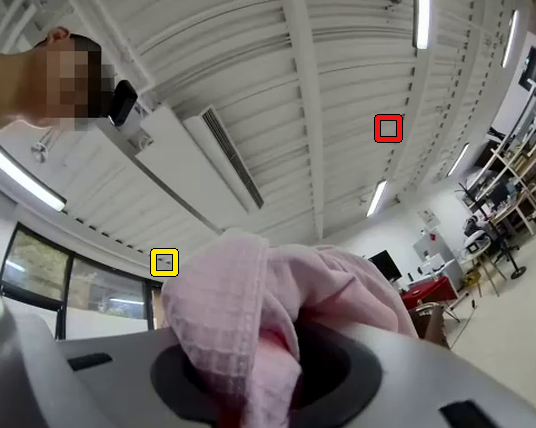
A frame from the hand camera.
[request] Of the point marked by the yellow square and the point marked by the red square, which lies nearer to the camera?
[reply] the point marked by the red square
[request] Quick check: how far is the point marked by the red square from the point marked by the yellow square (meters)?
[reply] 4.89 m
